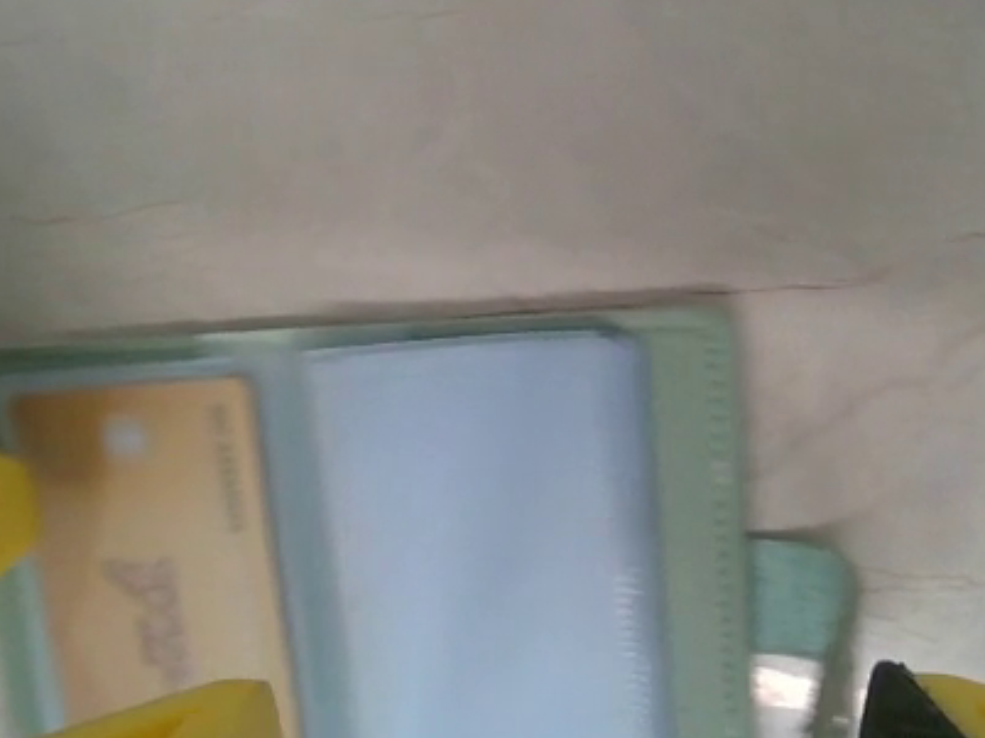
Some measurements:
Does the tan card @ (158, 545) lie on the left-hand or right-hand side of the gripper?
left

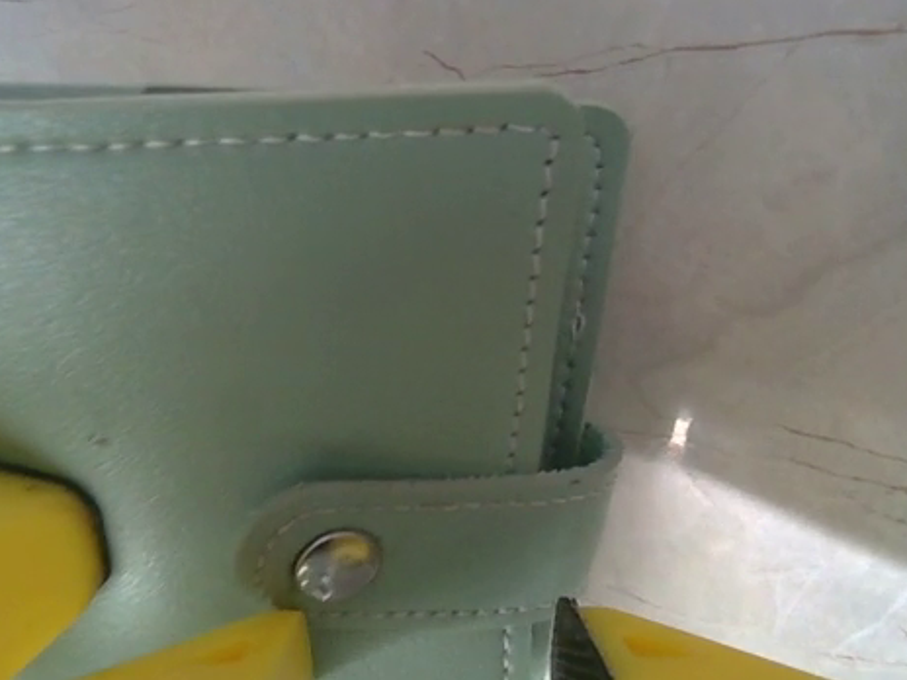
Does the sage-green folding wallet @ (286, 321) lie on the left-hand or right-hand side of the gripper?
left

